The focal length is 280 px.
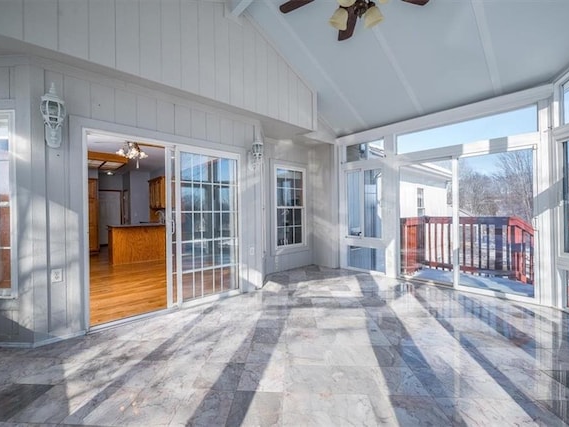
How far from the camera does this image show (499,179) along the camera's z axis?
155 inches

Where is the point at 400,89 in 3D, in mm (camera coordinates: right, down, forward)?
(1677, -1799, 4181)

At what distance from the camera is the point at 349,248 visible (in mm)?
5747

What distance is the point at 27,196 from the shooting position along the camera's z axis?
8.21ft

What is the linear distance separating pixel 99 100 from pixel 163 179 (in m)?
5.14

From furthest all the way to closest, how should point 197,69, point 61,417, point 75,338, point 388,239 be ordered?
point 388,239
point 197,69
point 75,338
point 61,417

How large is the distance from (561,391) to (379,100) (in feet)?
12.9

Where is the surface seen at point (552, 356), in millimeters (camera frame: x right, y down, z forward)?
(2158, 1155, 2362)

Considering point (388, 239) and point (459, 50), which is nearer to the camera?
point (459, 50)

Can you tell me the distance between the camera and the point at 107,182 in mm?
8950

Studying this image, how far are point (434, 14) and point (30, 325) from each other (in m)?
5.04

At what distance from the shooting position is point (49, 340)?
2565 mm

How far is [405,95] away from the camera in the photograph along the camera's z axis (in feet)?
13.9

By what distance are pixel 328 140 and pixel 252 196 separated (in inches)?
89.2

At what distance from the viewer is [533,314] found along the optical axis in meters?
3.28

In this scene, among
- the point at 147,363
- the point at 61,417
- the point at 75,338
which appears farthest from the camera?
the point at 75,338

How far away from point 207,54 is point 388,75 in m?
2.46

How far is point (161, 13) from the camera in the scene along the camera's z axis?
3004mm

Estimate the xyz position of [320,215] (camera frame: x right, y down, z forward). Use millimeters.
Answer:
(749, 45, 6019)

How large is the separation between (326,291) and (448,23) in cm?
357

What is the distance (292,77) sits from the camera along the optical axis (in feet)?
14.6

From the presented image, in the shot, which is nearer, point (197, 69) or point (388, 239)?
point (197, 69)

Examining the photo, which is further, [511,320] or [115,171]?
[115,171]
